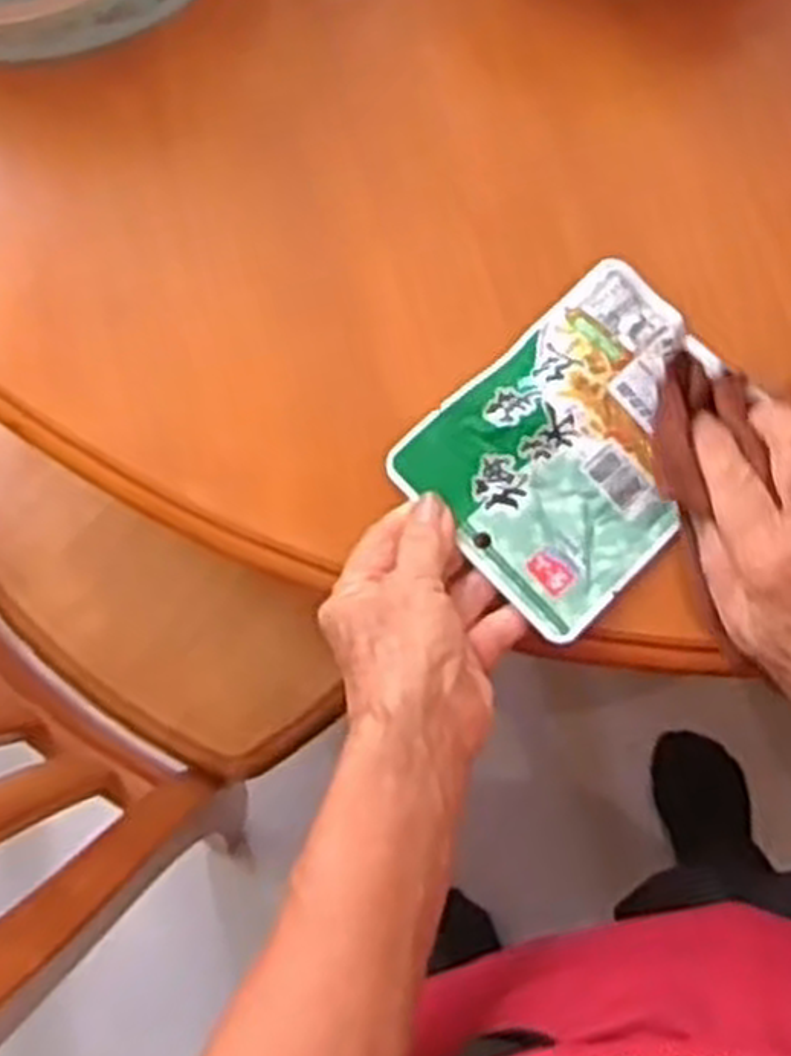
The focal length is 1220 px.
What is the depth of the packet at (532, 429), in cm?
54.6
